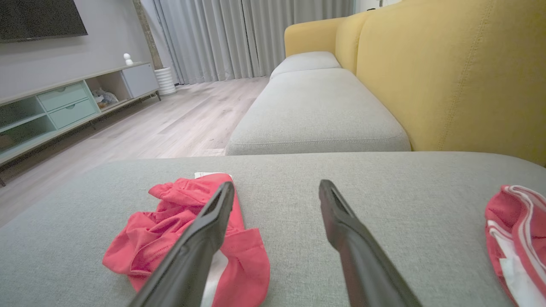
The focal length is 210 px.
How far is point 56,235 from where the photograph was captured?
0.334m

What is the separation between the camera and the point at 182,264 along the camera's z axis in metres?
0.064

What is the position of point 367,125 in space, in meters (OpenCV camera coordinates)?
(0.274, -0.133, 0.613)

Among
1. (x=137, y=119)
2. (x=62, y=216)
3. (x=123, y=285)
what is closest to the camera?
(x=123, y=285)

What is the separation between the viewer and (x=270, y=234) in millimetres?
278

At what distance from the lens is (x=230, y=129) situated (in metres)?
1.660

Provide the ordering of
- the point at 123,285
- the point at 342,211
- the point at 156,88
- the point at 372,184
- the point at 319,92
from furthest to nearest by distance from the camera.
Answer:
the point at 156,88 → the point at 319,92 → the point at 372,184 → the point at 123,285 → the point at 342,211

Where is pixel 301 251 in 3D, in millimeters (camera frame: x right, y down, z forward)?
(34, 97, 252)

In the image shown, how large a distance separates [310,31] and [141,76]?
6.946 feet

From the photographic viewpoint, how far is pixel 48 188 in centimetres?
123.9

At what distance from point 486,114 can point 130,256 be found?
69.9cm

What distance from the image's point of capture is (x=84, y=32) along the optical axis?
2.085 metres

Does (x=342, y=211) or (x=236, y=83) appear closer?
(x=342, y=211)

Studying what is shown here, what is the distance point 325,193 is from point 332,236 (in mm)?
20

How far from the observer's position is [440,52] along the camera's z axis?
483 millimetres

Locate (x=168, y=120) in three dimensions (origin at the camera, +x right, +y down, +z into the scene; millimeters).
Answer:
(-1045, -510, 2093)

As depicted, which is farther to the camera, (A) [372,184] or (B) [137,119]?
(B) [137,119]

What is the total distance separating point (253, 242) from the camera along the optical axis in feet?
0.674

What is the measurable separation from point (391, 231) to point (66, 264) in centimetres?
44.2

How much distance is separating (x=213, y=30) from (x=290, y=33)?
4.675 feet

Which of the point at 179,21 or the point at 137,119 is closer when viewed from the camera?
the point at 137,119

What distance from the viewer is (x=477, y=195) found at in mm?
298

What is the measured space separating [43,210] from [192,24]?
12.541 feet
